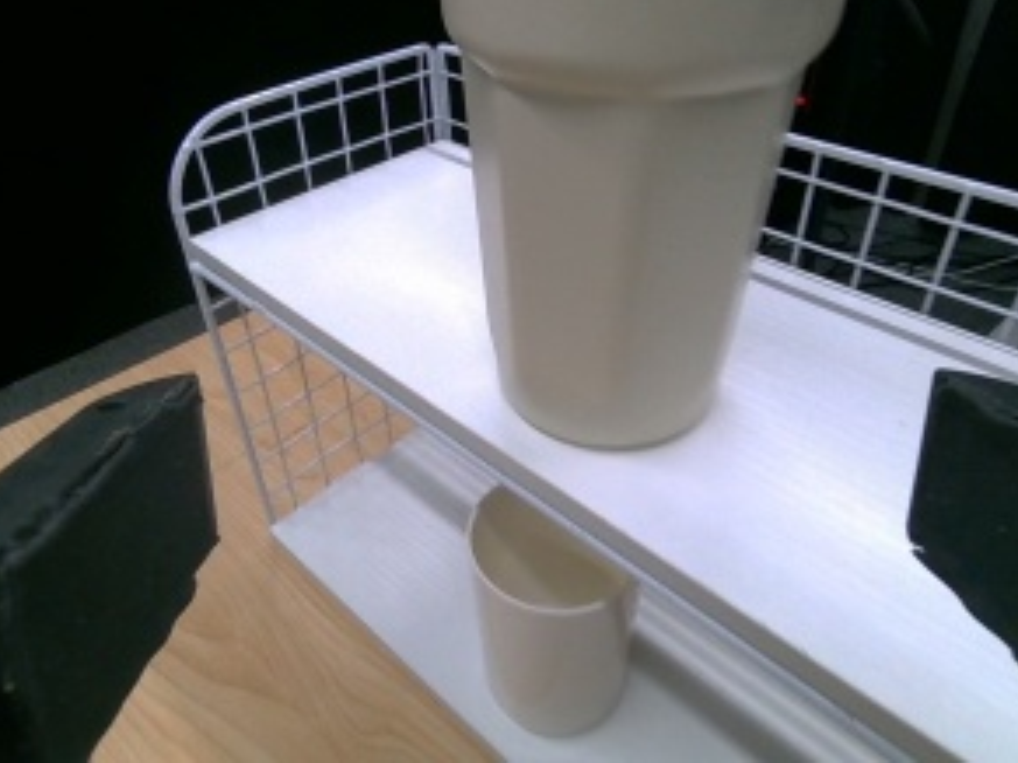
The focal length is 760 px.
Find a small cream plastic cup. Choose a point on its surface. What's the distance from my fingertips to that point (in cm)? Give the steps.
Where the fingertips would meet: pixel (552, 386), depth ≈ 11.2 cm
Small cream plastic cup: pixel (547, 635), depth ≈ 28.3 cm
Forward = object depth - fingertip depth = 28.3 - 11.2 = 17.1 cm
Right of the fingertips ≈ 1.2 cm
Down from the fingertips ≈ 10.3 cm
Distance = √(forward² + right² + down²) = √(17.1² + 1.2² + 10.3²) = 20.0 cm
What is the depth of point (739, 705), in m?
0.35
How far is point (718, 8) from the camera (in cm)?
14.2
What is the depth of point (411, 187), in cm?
36.2
